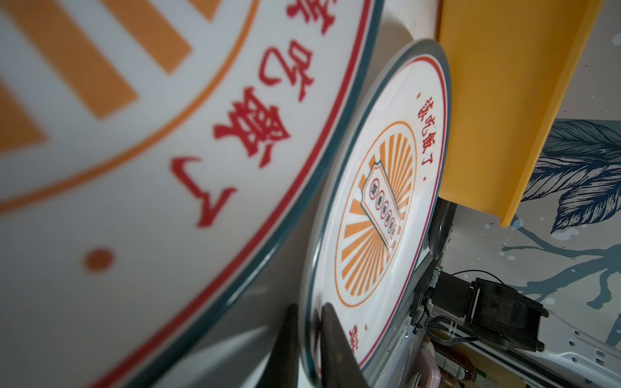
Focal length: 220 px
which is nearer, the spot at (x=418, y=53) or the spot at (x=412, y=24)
spot at (x=418, y=53)
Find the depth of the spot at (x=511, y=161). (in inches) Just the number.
6.4
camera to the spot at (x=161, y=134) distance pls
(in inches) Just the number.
1.5
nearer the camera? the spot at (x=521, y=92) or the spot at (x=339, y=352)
spot at (x=339, y=352)
